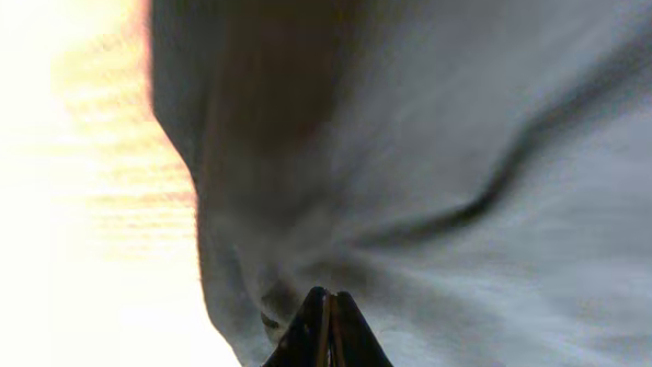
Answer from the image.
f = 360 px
[request] Tell me the distance between the camera and the cloth near 475,146. (Unit: mm) Reply in plain English.
[reply] It's roughly 128 millimeters from the lens.
[request] How far is the point at 410,275 from where the picture was taken? (Unit: mm) Reply in plain English.
[reply] About 157 millimeters.
[request] From where this photo was taken, how far away is the point at 140,238? (Unit: mm) Reply in plain English.
[reply] The depth is 157 millimeters.
[request] What's the depth of the point at 240,65 in this frame? (Unit: mm) Reply in plain English.
[reply] Its depth is about 119 millimeters.
[request] I need the depth offset of the point at 192,240 relative to the point at 293,39, please. (Unit: mm) Reply in plain English.
[reply] I'd say 43 millimeters.
[request] how far away is the point at 320,182 from the camera in this shot
(Unit: mm) Reply in plain English.
[reply] Roughly 141 millimeters.
[request] Is the point at 133,49 less than 300 millimeters away from where the picture was taken? Reply YES or NO.
[reply] YES
